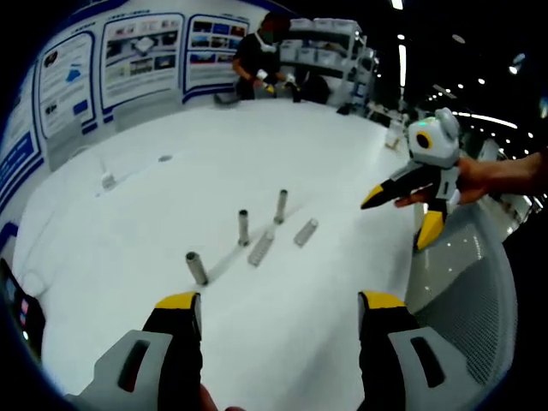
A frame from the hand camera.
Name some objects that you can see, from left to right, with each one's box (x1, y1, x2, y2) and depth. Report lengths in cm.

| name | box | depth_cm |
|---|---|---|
| metal cylinder | [186, 252, 208, 285] | 15.7 |
| metal cylinder | [238, 210, 250, 247] | 23.8 |
| metal cylinder | [248, 229, 274, 267] | 23.9 |
| metal cylinder | [274, 189, 288, 224] | 27.8 |
| metal cylinder | [294, 218, 319, 247] | 26.0 |

